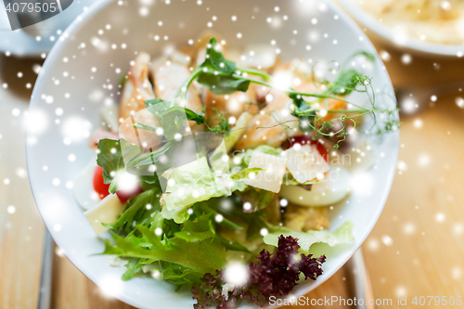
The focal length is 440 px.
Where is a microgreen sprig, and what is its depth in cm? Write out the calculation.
Pixel: (302, 106)
Edges: (193, 72), (399, 122)
Apparent size = √((399 − 193)² + (122 − 72)²) = 212 px
Real size ≈ 14.2 cm
Depth = focal length × real size / apparent size = 440 × 14.2 / 212 = 29.5 cm
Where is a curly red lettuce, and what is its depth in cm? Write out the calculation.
Pixel: (261, 277)
Edges: (194, 304), (324, 255)
Apparent size = √((324 − 194)² + (304 − 255)²) = 139 px
Real size ≈ 8.0 cm
Depth = focal length × real size / apparent size = 440 × 8.0 / 139 = 25.3 cm
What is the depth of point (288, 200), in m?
0.301
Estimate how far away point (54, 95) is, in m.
0.281
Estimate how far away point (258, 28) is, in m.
0.316
